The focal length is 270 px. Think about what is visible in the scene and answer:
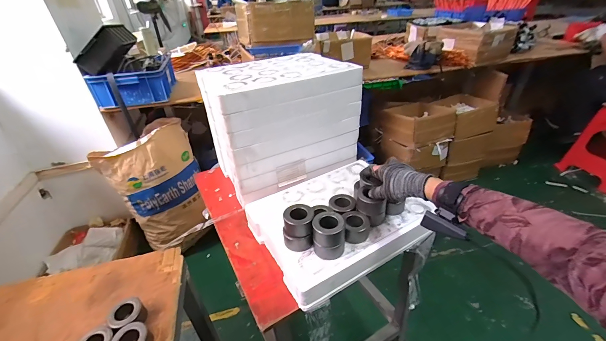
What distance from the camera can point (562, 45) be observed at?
6.283 ft

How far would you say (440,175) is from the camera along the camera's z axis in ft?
5.939

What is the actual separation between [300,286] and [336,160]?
419 millimetres

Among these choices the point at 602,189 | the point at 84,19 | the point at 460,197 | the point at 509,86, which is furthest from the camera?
the point at 509,86

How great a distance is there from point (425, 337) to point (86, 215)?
180.6cm

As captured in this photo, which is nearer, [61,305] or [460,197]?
[460,197]

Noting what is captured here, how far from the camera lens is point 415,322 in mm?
1110

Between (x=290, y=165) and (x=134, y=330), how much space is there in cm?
48.3

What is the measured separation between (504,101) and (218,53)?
82.18 inches

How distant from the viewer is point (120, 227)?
4.558 ft

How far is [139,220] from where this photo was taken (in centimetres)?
134.8

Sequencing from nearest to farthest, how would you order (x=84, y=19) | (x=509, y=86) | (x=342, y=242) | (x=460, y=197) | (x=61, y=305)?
(x=460, y=197)
(x=342, y=242)
(x=61, y=305)
(x=84, y=19)
(x=509, y=86)

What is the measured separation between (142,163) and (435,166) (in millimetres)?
1645

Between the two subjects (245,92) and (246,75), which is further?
(246,75)

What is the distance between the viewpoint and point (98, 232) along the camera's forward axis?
4.395 feet

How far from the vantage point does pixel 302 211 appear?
54.6 centimetres

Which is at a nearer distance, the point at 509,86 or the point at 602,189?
the point at 602,189

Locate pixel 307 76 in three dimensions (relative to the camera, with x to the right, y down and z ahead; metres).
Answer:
(0.011, -0.229, 0.667)

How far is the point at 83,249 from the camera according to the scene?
1.303m

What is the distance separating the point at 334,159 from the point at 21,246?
139.0 cm

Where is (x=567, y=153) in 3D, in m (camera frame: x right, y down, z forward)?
(1.781, -0.118, 1.845)

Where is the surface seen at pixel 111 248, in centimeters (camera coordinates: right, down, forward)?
(-93.2, 37.9, 133.2)

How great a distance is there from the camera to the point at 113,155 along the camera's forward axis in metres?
1.151
